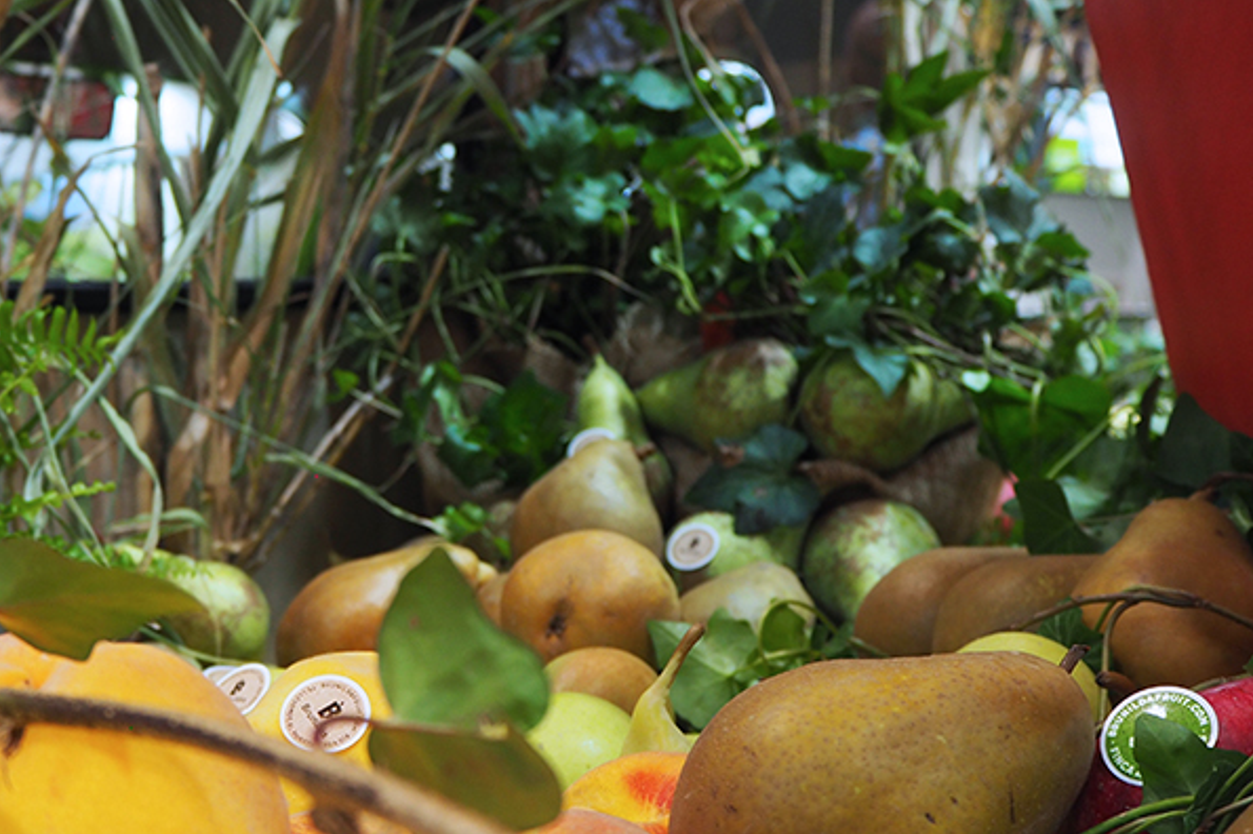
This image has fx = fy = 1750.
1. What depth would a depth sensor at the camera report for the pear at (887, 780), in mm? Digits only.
339
